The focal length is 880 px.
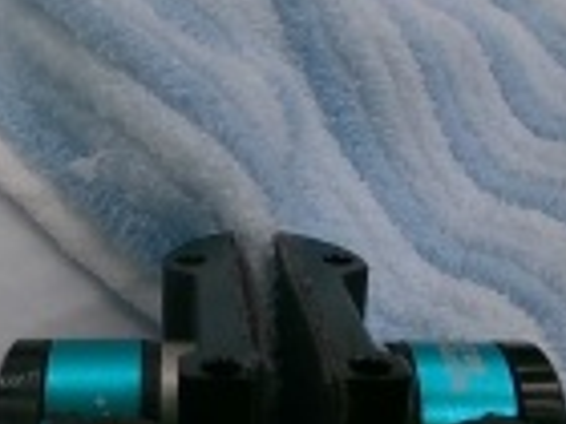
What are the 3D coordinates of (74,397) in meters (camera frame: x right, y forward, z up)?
(-0.019, 0.077, -0.017)

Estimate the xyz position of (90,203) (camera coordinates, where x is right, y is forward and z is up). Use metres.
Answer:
(-0.023, 0.102, 0.001)

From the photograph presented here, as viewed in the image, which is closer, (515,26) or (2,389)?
(2,389)

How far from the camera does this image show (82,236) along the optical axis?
0.10 m

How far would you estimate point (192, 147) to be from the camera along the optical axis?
0.10m

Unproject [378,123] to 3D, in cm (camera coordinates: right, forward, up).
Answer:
(1.3, 13.2, 1.3)

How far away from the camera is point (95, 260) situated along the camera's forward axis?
0.321ft

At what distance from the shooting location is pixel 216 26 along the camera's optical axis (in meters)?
0.13

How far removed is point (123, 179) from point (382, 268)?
0.03m

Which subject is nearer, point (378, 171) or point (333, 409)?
point (333, 409)

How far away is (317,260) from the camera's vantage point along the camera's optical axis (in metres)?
0.10

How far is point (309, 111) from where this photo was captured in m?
0.13

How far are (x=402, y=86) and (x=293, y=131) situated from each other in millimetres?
25

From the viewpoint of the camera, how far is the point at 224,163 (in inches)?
4.10

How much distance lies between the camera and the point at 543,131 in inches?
5.87

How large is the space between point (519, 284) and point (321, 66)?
43 millimetres

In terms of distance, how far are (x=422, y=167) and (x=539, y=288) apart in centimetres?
2.4

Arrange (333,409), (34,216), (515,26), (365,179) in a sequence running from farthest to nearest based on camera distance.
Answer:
1. (515,26)
2. (365,179)
3. (34,216)
4. (333,409)

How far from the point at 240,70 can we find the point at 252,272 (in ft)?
0.11

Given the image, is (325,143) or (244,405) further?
(325,143)

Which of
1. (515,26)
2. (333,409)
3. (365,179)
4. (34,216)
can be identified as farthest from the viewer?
(515,26)

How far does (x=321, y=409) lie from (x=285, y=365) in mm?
11

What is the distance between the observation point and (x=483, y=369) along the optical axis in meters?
0.08
